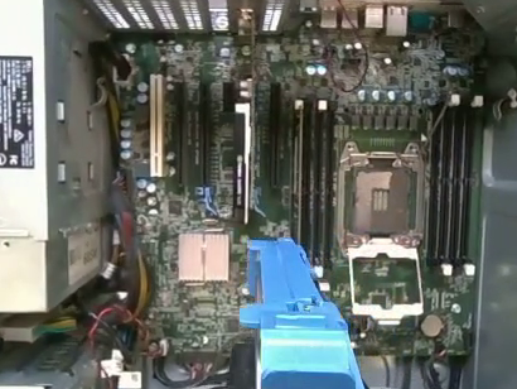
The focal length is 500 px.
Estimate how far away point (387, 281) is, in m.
0.447
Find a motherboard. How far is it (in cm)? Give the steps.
Position in the image: (329, 138)
Edges: (133, 185), (476, 185)
Size in the image = 476 − 133 = 343 px
Real size ≈ 30.3 cm
Depth = focal length × real size ÷ size in the image = 500 × 30.3 ÷ 343 = 44.2 cm
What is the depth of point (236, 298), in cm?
44.4
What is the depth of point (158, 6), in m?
0.355
